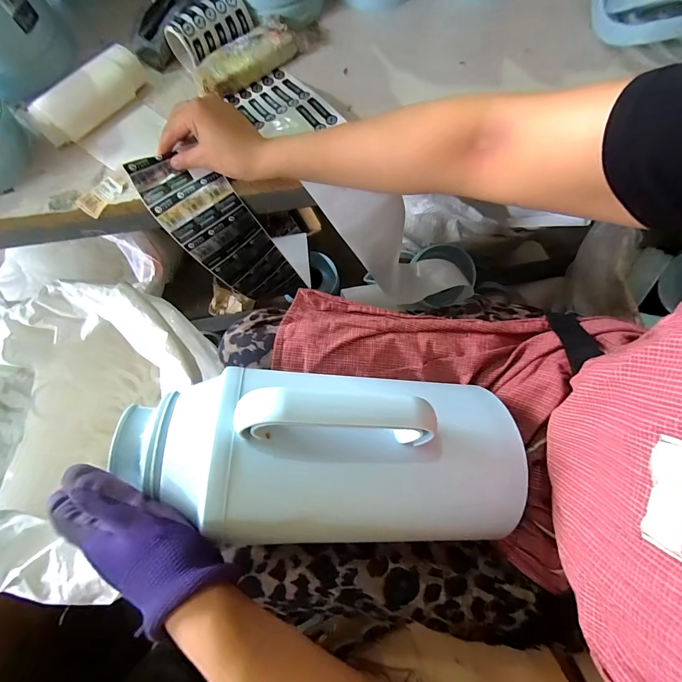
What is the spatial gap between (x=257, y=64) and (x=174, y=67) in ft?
0.40

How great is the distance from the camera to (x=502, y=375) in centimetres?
40.3

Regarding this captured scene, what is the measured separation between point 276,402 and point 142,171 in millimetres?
356

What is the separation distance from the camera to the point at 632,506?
0.20 metres

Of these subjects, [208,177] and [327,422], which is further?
[208,177]

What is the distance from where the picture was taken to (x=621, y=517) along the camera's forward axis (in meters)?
0.21

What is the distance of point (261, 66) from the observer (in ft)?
1.47

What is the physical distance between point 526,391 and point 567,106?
10.33 inches

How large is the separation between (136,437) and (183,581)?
0.12 m

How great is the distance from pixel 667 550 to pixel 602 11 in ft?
2.16

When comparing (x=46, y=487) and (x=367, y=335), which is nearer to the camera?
(x=367, y=335)

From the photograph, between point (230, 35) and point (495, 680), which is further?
point (495, 680)

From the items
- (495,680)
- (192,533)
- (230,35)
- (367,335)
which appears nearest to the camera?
(192,533)

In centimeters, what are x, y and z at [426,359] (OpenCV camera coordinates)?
(10.2, 2.2, 40.0)

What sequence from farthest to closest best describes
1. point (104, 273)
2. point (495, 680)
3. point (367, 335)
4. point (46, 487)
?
point (104, 273) → point (495, 680) → point (46, 487) → point (367, 335)

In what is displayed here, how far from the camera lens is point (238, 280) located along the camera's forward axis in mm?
541

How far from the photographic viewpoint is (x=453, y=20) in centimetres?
50.5

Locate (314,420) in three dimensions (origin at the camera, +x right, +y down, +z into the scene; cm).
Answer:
(-1.8, 5.4, 22.6)

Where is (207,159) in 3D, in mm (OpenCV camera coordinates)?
(-151, -205, 381)

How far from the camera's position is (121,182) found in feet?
1.37

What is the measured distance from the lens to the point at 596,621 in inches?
8.48

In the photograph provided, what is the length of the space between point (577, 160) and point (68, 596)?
63.0 cm

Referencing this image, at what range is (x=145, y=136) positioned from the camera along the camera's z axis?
0.43 meters
